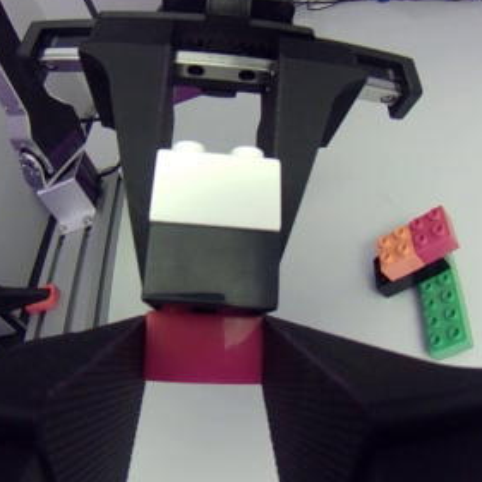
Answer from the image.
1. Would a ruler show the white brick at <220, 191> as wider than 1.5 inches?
no
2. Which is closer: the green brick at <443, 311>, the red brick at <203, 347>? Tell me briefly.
The red brick is closest.
